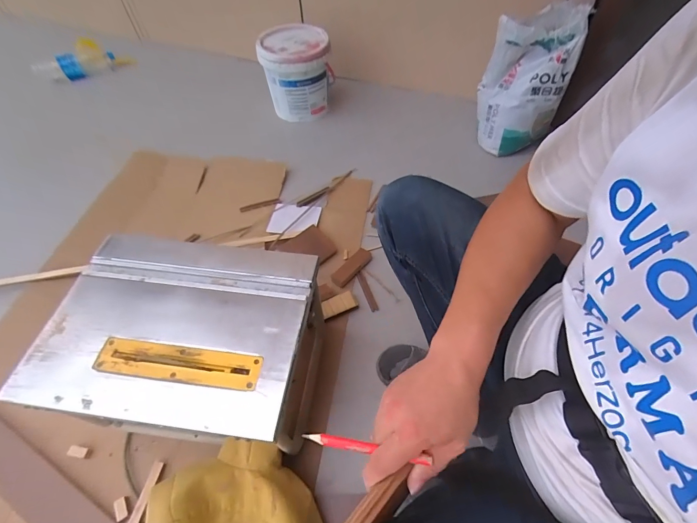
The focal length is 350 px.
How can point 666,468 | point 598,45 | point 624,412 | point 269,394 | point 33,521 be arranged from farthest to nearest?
point 598,45, point 33,521, point 269,394, point 624,412, point 666,468

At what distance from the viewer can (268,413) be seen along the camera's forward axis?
483 mm

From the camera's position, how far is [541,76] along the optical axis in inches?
41.03

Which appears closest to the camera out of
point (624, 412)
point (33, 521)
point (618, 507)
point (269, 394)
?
point (624, 412)

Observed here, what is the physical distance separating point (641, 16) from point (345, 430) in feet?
4.493

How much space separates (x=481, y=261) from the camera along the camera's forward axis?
15.45 inches

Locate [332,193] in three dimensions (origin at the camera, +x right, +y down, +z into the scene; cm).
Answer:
(-5.0, -21.5, 112.0)

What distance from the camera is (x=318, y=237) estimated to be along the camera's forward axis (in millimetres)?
989

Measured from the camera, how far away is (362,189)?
1.153m

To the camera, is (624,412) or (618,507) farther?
(618,507)

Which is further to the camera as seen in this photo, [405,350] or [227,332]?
[405,350]

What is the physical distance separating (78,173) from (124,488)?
45.67 inches

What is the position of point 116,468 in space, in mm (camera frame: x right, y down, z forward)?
(-462, 413, 718)

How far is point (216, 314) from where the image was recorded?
0.573m

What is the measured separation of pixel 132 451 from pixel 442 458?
68.6cm

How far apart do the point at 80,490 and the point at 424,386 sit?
73.9 centimetres

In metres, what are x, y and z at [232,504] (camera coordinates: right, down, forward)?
(-0.178, 0.374, 0.551)

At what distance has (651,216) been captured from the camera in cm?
23.4

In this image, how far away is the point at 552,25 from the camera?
3.276ft

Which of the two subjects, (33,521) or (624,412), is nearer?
(624,412)

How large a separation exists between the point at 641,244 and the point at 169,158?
4.164ft

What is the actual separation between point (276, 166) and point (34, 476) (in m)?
0.950

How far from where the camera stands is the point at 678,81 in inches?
8.87
